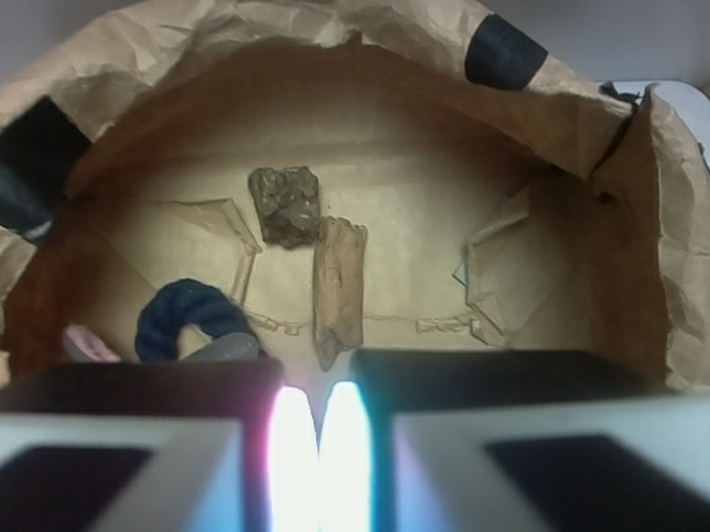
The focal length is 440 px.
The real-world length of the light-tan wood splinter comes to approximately 6.4cm.
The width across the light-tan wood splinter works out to 2.3cm.
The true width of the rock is 3.0cm.
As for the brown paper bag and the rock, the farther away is the rock.
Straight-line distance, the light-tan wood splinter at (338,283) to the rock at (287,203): 4.4cm.
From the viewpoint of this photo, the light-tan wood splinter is 20.3cm away.
